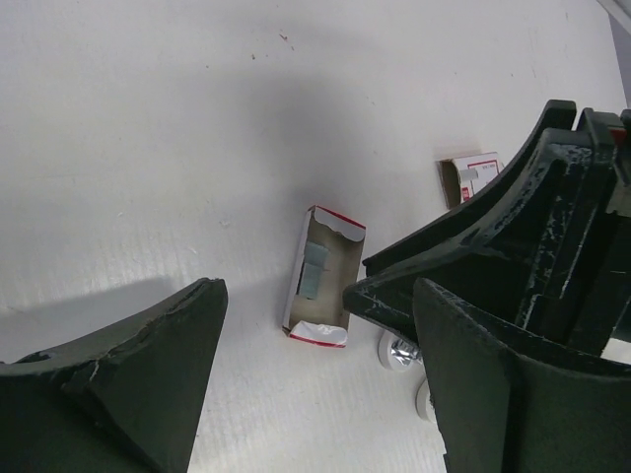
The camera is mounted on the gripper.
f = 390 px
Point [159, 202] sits 17.8 cm from the camera.
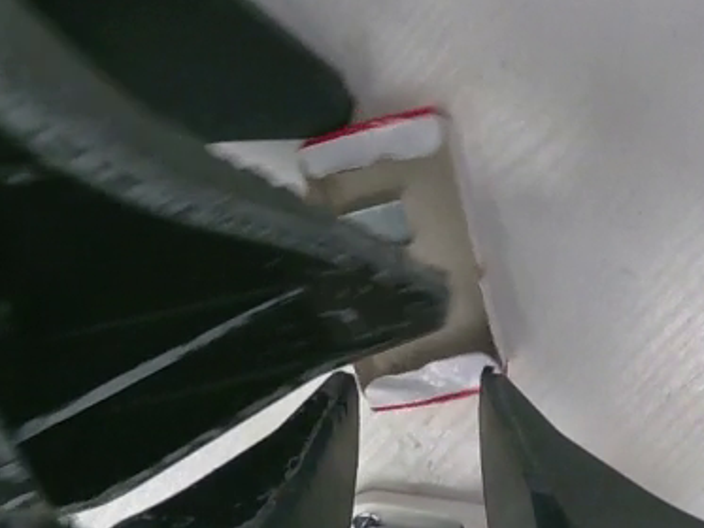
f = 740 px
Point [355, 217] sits 19.8 cm from the camera.
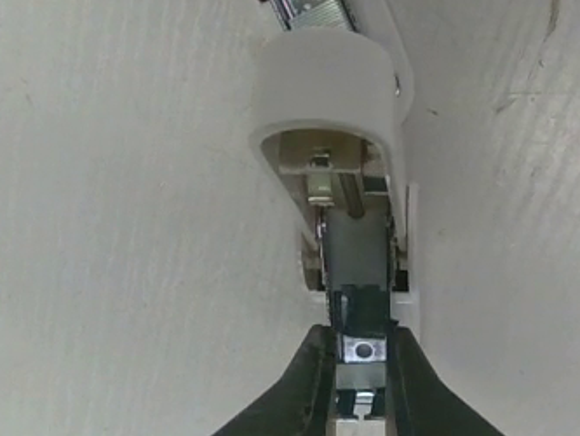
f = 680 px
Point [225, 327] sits 18.5 cm from the camera.
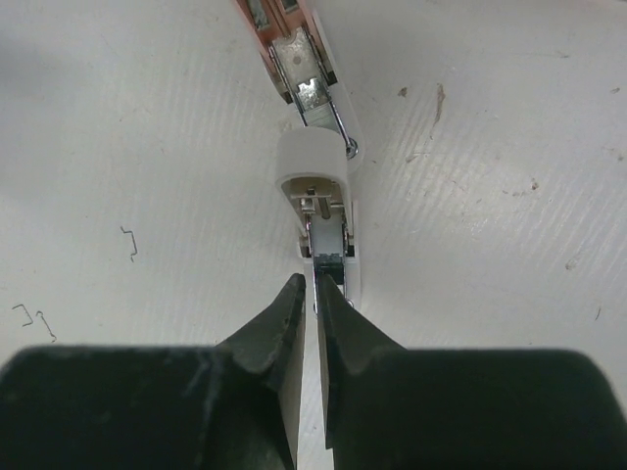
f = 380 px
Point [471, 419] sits 3.0 cm from the camera.
